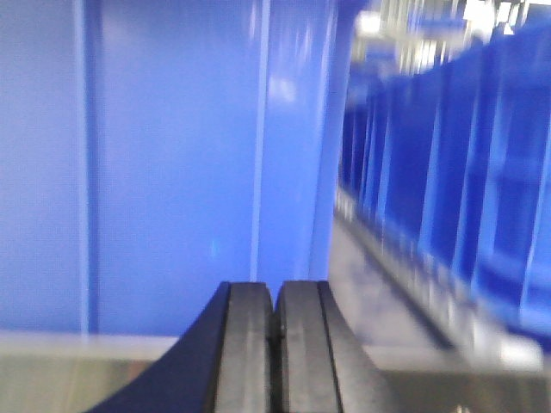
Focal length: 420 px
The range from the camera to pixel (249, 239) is 20.0 cm.
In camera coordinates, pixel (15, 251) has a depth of 19.2 cm.
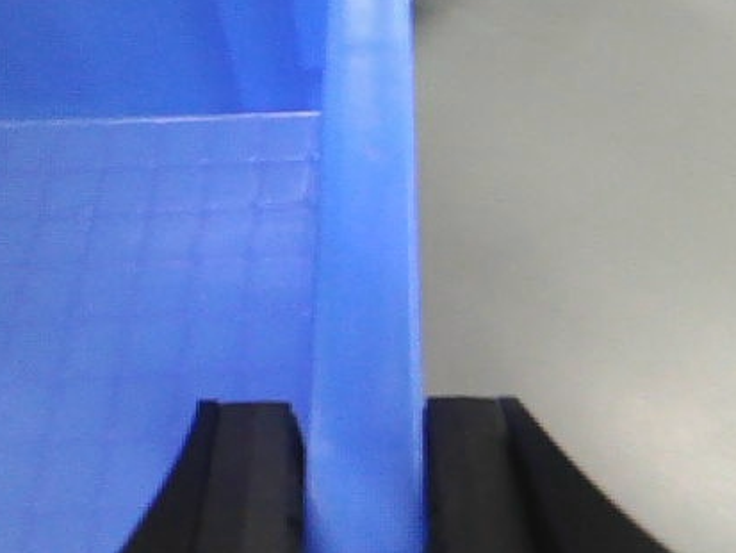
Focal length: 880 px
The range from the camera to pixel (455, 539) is 9.6 cm.
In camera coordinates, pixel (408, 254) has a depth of 14.6 cm.
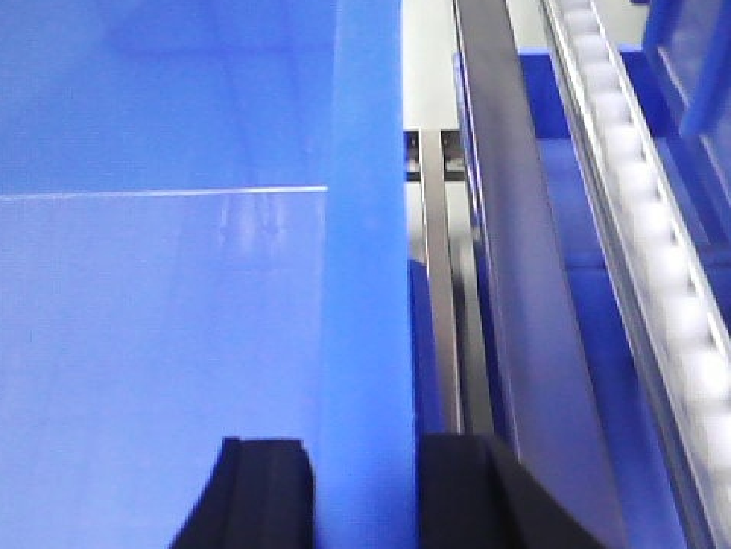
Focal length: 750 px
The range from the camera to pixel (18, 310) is 31.4 cm.
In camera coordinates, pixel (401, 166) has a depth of 17.0 cm.
